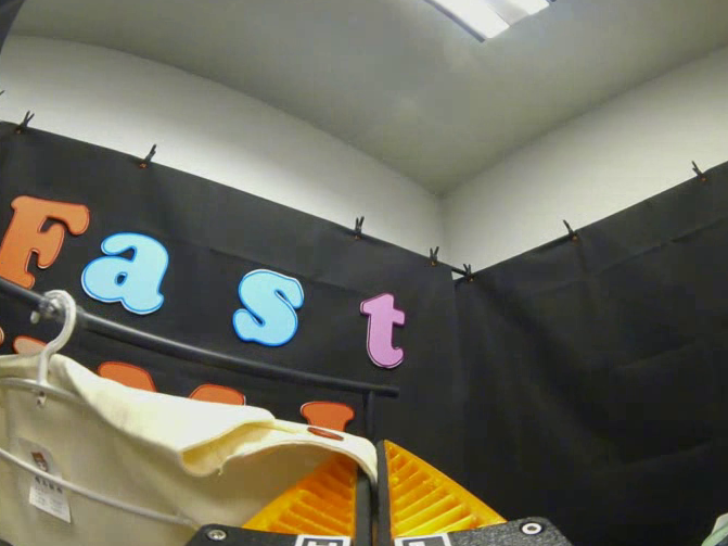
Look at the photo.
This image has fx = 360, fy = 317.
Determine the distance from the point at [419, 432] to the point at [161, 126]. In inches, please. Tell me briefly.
Roughly 81.2 inches in a straight line.
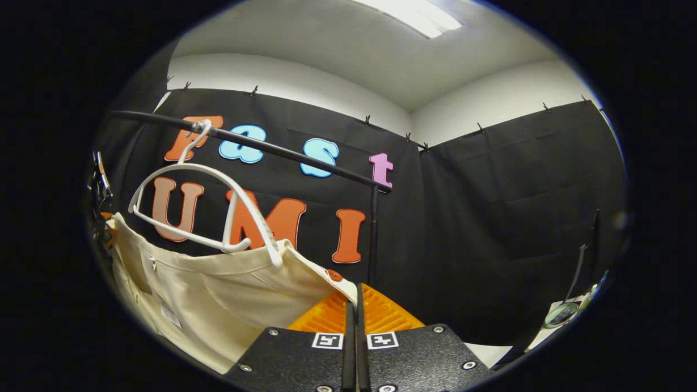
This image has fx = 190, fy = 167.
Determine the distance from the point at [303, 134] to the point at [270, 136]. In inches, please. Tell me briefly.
Roughly 7.8 inches in a straight line.
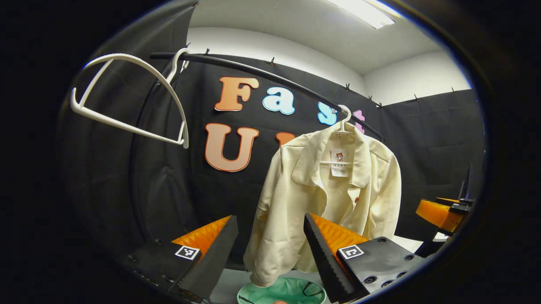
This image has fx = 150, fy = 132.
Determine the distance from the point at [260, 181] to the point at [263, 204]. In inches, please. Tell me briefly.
Roughly 20.4 inches in a straight line.
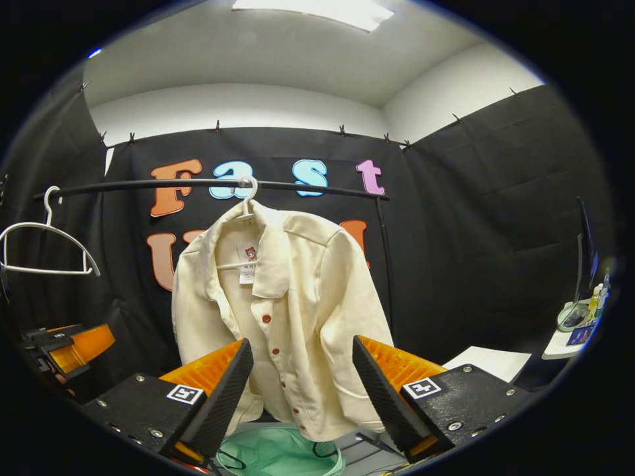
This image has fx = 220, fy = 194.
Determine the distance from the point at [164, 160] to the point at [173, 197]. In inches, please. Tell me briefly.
Roughly 12.5 inches in a straight line.
